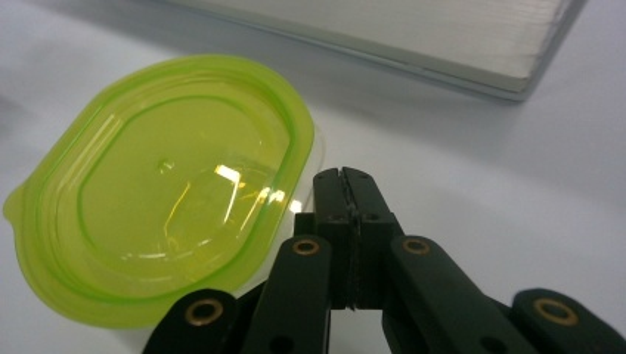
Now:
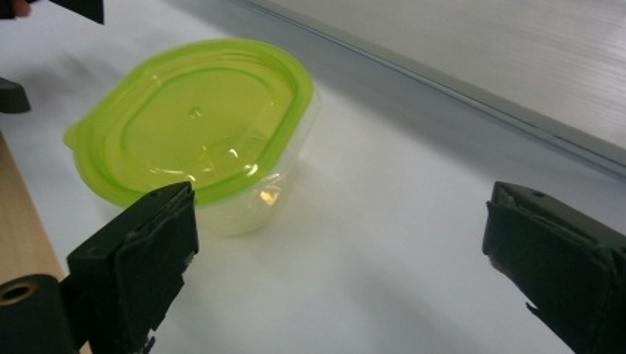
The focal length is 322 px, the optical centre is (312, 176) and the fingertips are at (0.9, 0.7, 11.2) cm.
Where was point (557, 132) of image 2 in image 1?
[426, 64]
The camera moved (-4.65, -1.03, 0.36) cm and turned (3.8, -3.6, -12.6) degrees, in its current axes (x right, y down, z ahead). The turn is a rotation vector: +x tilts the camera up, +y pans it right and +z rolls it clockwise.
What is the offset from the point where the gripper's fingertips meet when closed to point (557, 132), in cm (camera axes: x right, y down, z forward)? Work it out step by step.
Match in image 1: (426, 64)
Lens distortion: small
With the camera's turn undone = (426, 64) rotated by (-3.8, 3.6, 12.6) degrees = (467, 114)
Disparity in x = 467 - 557 = -90 px
Pixels from centre = 467 - 312 = 155 px
Depth = (focal length × move right - pixels from centre × move ahead) / disparity = (322 × (-4.65) - 155 × 0.36) / (-90) = (-1497.3 - 55.8) / (-90) = -1553.1 / (-90) = 17.3 cm
Right of the camera = (x - centre x) × depth / focal length = (557 - 312) × 17.3 / 322 = 13.2 cm
Down from the camera = (y - centre y) × depth / focal length = (132 - 176) × 17.3 / 322 = -2.4 cm
From the fingertips = (right, down, depth) - fingertips = (13.2, -2.4, 17.3) - (0.9, 0.7, 11.2) = (12.3, -3.1, 6.1) cm
If I closed now, would that point be between the fingertips? no
